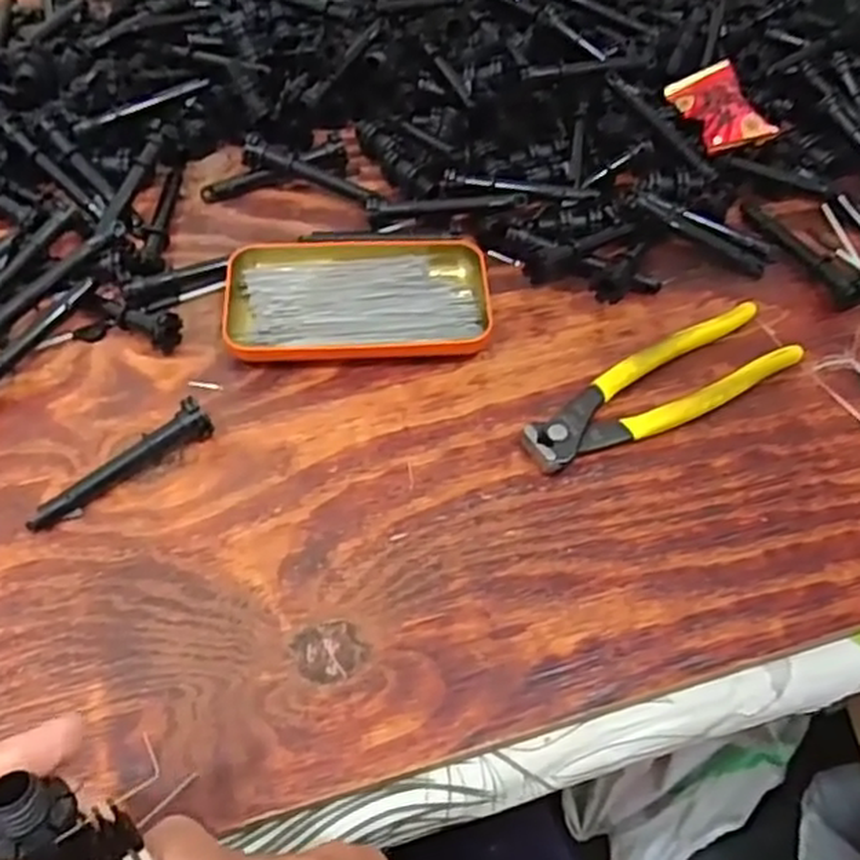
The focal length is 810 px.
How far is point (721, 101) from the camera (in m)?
0.525
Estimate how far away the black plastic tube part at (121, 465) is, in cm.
38.7
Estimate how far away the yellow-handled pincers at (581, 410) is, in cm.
43.0
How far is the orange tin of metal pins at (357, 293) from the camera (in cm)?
45.1
